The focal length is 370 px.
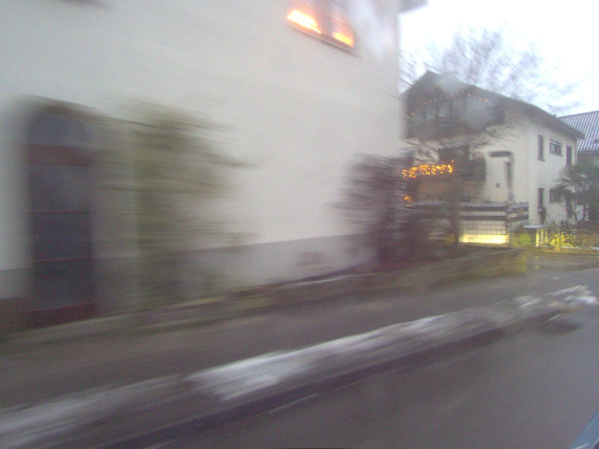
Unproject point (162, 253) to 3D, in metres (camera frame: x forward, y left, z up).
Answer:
(4.99, 1.80, -0.36)

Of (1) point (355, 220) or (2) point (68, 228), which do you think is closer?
(2) point (68, 228)

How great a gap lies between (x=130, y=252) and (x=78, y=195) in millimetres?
903

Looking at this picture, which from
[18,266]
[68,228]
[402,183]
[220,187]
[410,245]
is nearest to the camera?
[18,266]

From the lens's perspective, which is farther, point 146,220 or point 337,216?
point 337,216

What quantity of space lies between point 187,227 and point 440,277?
17.8ft

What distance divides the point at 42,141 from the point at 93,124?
1.88ft

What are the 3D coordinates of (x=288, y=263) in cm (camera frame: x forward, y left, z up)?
(668, 19, -67)

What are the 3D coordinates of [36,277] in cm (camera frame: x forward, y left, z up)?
(446, 304, -59)

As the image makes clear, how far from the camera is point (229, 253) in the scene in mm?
5878

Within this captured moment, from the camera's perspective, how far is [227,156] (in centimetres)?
559

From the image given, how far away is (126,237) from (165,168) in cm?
98

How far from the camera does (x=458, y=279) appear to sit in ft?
26.8

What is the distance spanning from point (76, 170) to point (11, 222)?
0.86 metres

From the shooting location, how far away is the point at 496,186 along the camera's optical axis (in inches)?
773

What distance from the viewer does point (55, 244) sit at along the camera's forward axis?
4552 millimetres

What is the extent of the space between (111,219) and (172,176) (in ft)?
3.10

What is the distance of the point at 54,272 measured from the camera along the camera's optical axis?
4.55m

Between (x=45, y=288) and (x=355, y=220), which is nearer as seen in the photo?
(x=45, y=288)

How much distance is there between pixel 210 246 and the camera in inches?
224

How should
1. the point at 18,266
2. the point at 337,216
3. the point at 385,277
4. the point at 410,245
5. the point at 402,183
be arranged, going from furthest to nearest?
the point at 402,183
the point at 410,245
the point at 337,216
the point at 385,277
the point at 18,266

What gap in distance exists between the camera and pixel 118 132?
477cm

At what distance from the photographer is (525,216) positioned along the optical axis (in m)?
15.6
